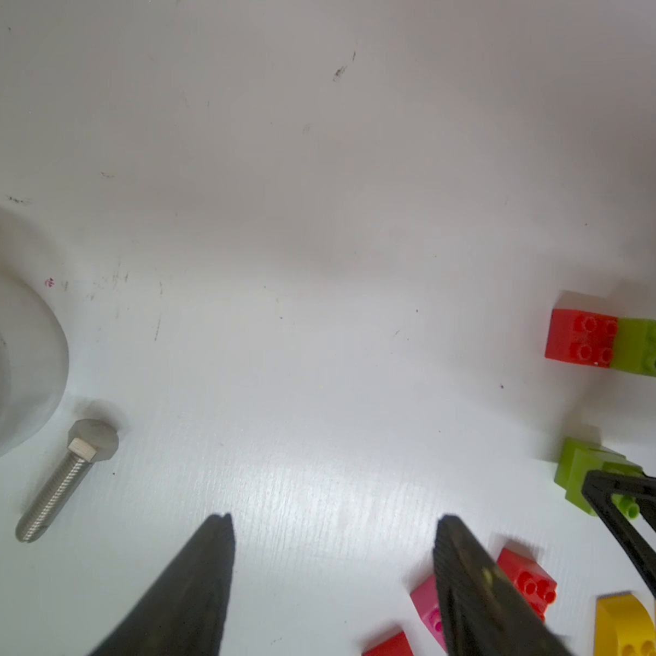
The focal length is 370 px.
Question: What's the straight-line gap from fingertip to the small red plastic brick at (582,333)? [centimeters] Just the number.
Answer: 21.7

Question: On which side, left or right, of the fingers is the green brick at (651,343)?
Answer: right

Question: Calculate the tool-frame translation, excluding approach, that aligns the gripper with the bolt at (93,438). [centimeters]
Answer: left by 12.4; down by 4.5

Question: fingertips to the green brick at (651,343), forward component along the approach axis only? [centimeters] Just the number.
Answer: 13.4

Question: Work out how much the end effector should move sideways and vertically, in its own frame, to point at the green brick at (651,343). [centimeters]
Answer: right by 19.5; down by 2.2

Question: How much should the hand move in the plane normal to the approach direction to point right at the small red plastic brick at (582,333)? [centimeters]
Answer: right by 15.9; down by 2.1

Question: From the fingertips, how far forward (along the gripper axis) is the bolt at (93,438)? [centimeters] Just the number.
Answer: 8.1

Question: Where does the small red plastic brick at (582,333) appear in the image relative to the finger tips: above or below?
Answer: above

